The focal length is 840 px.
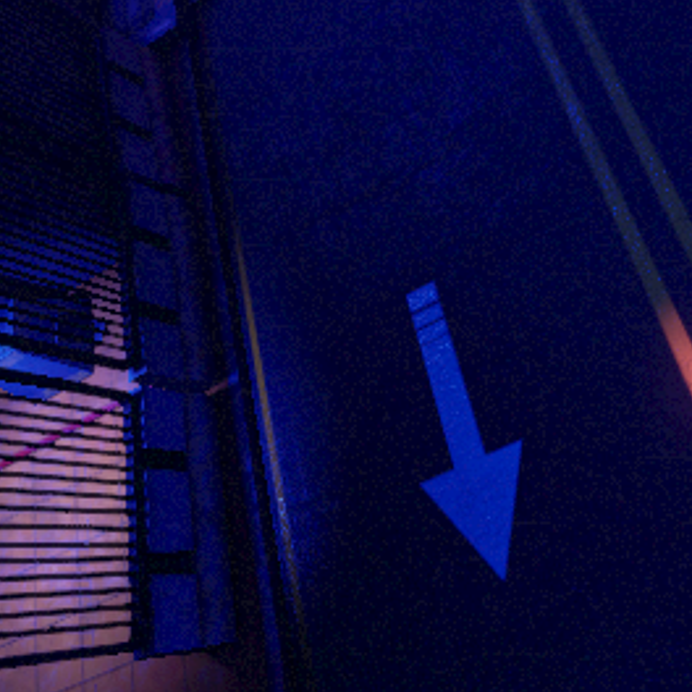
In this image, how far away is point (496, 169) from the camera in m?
8.77

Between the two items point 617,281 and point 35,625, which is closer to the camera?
point 617,281

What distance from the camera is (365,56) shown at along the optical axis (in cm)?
1018

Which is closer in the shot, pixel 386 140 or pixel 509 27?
pixel 509 27

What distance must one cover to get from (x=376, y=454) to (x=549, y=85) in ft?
14.1

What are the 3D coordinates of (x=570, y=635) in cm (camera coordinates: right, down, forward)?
(194, 235, 754)

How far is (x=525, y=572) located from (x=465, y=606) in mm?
665

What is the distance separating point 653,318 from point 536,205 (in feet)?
5.65

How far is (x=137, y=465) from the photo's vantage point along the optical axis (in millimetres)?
9116

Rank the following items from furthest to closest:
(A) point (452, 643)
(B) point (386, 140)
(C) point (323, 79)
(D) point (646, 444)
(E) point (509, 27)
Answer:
(C) point (323, 79), (B) point (386, 140), (E) point (509, 27), (A) point (452, 643), (D) point (646, 444)

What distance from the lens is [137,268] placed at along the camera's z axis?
9.86 metres

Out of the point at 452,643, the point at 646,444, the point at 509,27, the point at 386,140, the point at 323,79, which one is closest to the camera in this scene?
the point at 646,444

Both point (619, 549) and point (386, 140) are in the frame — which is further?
point (386, 140)

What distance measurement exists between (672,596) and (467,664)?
1952 millimetres

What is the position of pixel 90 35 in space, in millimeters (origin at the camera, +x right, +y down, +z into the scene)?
(-3452, -4258, 11299)

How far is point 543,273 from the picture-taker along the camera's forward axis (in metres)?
8.24

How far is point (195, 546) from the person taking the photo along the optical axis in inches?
367

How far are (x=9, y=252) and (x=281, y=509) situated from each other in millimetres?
4706

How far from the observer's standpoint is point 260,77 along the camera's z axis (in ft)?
36.7

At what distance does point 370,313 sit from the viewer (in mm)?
9362

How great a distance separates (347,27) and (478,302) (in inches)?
171

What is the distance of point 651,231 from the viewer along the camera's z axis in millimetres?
7651

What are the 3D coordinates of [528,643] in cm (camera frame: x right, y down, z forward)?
(162, 246, 775)
